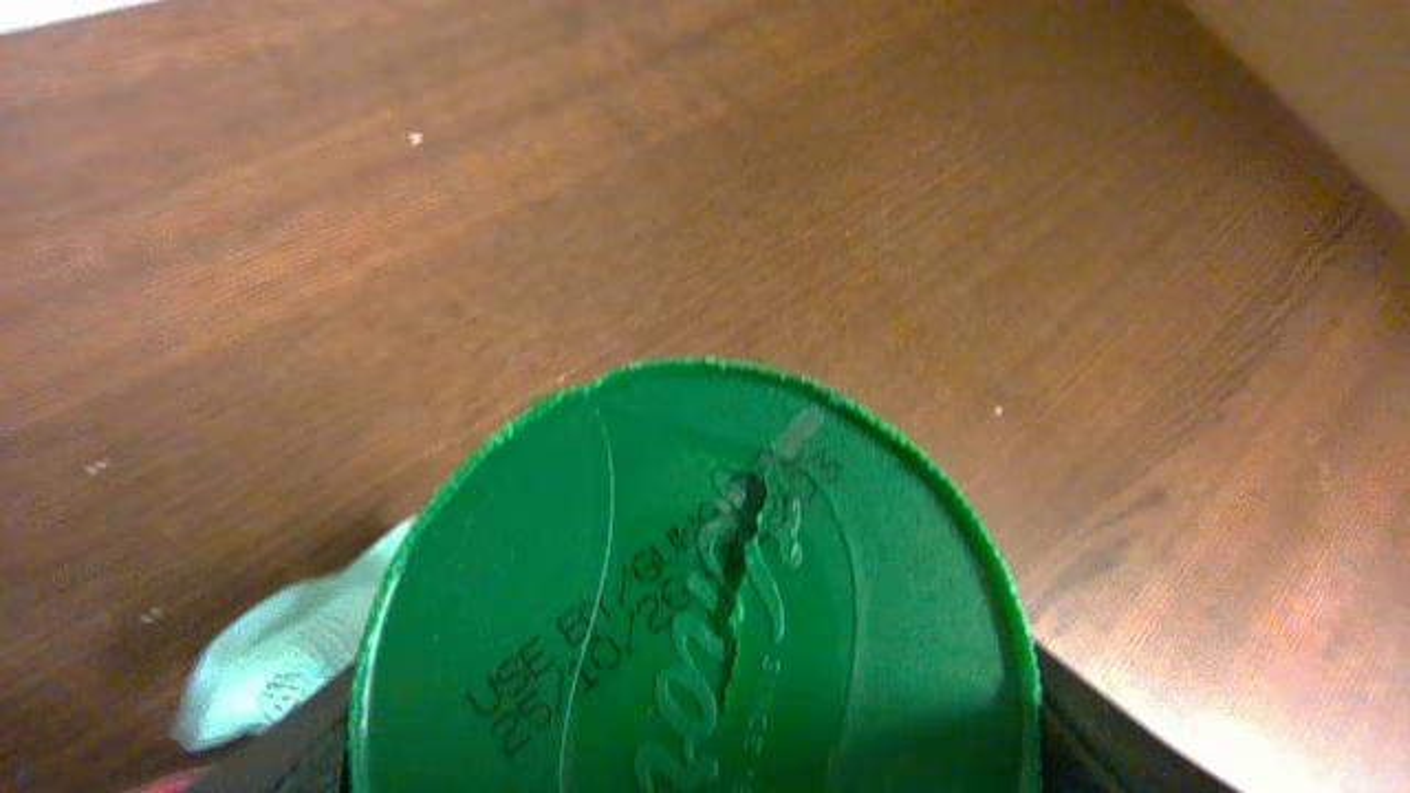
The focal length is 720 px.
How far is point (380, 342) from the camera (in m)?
0.256
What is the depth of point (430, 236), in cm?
27.9
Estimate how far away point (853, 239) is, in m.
0.344
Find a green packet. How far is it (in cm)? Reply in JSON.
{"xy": [697, 604], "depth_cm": 6.6}
